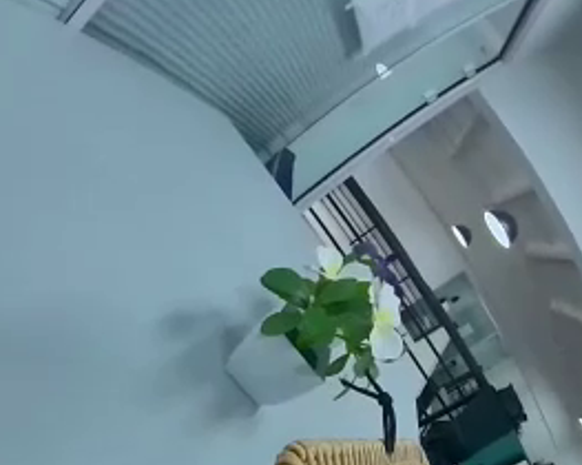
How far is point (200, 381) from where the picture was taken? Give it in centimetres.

22.6 centimetres

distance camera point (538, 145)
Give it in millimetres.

2220 millimetres

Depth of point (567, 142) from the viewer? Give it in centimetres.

216.2 centimetres

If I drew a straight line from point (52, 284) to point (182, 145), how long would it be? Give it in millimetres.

416 millimetres

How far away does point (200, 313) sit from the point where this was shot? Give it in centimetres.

28.9 centimetres

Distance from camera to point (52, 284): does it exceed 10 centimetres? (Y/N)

Y

